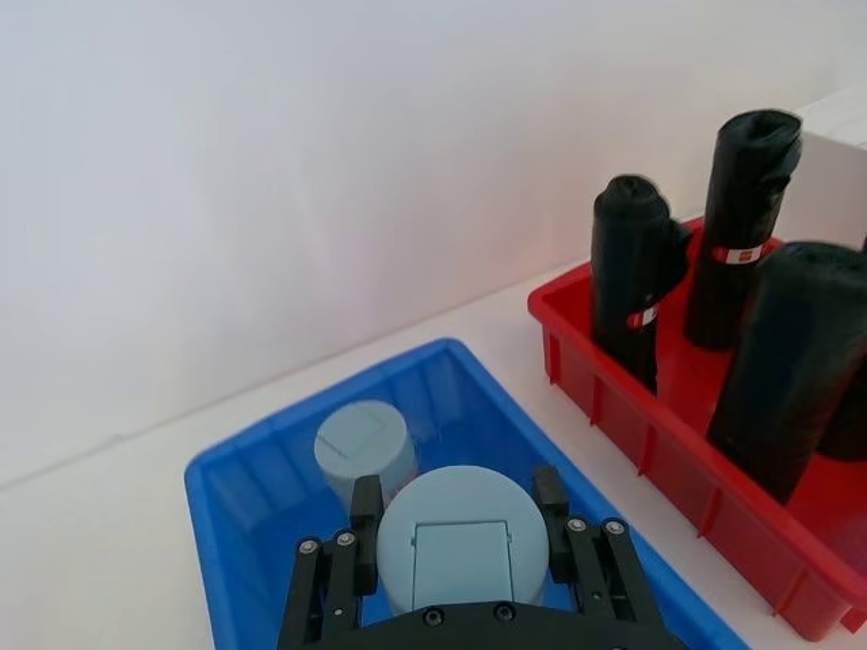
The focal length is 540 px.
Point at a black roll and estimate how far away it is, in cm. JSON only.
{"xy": [756, 155], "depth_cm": 28.2}
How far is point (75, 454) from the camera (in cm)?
37.1
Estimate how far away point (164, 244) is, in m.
0.326
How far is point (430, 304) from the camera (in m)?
0.441
